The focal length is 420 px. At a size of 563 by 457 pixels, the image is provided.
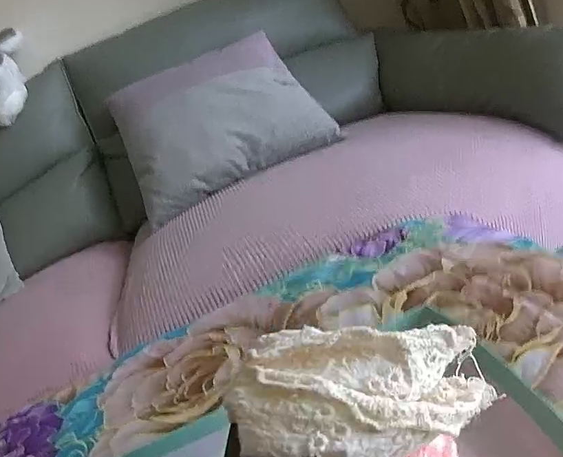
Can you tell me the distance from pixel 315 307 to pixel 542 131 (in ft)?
1.81

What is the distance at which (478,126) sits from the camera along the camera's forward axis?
668 millimetres

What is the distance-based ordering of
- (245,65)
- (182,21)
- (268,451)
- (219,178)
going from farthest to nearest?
(182,21) > (245,65) > (219,178) > (268,451)

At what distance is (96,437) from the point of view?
0.970 ft

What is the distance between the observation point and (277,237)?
529mm

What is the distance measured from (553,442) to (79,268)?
81.0 centimetres

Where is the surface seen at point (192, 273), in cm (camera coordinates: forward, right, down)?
(53.0, -11.3, 5.6)

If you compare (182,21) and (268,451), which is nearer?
(268,451)

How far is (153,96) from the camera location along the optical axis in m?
0.84

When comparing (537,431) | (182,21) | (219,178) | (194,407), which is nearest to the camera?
(537,431)

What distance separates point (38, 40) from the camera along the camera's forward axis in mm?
1067

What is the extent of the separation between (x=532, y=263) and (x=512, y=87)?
0.54 metres

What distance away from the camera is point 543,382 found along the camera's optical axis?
0.19 m

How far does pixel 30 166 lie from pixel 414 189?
90.6 centimetres

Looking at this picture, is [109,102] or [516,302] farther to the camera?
[109,102]

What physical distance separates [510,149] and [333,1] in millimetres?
793

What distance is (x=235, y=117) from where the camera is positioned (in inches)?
31.56

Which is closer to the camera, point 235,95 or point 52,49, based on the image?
point 235,95

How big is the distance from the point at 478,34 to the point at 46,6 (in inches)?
46.90

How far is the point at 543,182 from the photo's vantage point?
1.772 ft

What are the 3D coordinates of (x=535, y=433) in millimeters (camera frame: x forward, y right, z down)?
(165, 130, 94)

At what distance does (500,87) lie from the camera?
0.71 meters

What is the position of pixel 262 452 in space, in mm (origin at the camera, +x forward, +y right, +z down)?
(87, -4, 51)
